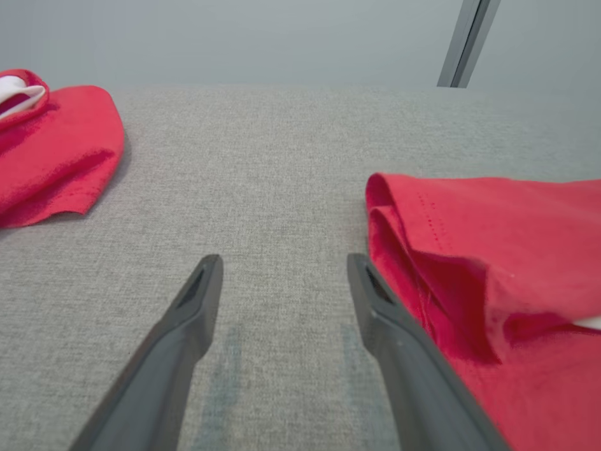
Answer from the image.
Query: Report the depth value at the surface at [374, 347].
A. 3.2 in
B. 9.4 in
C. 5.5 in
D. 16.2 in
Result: A
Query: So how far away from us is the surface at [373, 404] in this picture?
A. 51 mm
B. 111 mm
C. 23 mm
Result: B
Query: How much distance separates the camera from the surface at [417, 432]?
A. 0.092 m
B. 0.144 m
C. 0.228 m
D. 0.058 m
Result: D
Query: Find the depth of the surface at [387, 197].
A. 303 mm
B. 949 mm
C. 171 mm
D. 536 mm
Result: C
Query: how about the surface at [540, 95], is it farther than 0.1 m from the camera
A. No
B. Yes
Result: B
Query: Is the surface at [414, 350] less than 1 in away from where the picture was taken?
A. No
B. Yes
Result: A
